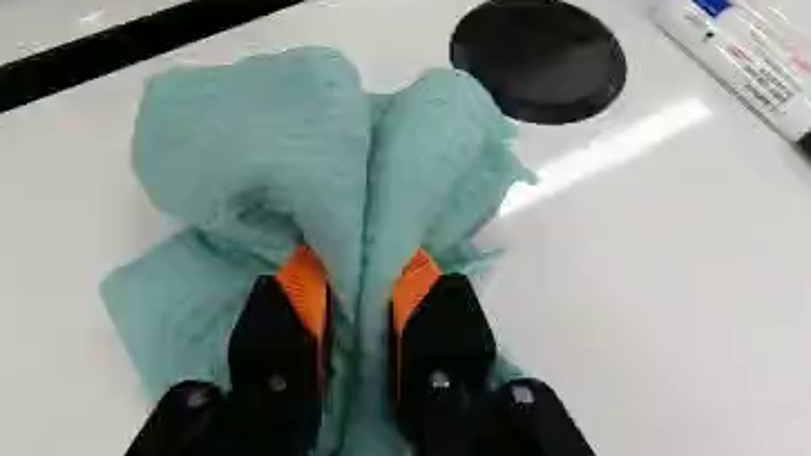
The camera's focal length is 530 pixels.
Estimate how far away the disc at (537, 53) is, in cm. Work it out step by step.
Actual span ≈ 8.7 cm
Endpoints: (483, 4), (600, 111)
Span in pixels = √((600 - 483)² + (111 - 4)²) = 159 px
Distance = focal length × actual span / span in pixels = 530 × 8.7 / 159 = 29.0 cm
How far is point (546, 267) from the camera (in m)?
0.22
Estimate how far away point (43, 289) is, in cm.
21.4
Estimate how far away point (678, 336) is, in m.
0.20
